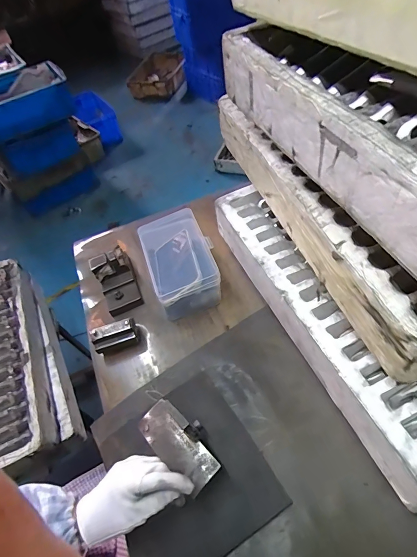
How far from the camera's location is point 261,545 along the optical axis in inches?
16.27

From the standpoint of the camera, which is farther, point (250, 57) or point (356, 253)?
point (250, 57)

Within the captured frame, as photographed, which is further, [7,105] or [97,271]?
[7,105]

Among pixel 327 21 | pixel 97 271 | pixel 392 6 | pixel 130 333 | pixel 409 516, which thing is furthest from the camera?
pixel 97 271

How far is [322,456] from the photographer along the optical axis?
46.0 cm

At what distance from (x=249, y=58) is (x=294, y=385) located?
0.442m

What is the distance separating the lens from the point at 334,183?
336 millimetres

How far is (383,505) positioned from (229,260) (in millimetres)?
440

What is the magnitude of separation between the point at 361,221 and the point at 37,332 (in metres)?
0.832

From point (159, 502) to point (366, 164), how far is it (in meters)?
0.414

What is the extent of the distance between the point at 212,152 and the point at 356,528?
96.61 inches

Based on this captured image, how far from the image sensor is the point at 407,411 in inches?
15.67

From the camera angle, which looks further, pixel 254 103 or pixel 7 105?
pixel 7 105

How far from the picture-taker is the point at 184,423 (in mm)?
395

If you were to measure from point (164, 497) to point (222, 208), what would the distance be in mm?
466

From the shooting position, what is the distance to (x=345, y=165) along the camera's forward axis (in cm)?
30.7

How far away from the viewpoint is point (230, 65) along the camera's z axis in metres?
0.470

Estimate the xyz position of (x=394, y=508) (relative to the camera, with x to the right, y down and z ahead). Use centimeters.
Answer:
(22.0, 27.1, 41.6)

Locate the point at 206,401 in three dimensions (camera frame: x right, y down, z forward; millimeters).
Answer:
(-2, 186, 529)

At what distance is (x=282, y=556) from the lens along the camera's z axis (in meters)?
0.404

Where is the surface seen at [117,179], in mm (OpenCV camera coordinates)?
(-636, -687, 2446)

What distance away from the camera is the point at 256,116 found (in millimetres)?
451

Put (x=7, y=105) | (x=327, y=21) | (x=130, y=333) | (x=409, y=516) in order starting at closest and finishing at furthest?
(x=327, y=21) → (x=409, y=516) → (x=130, y=333) → (x=7, y=105)
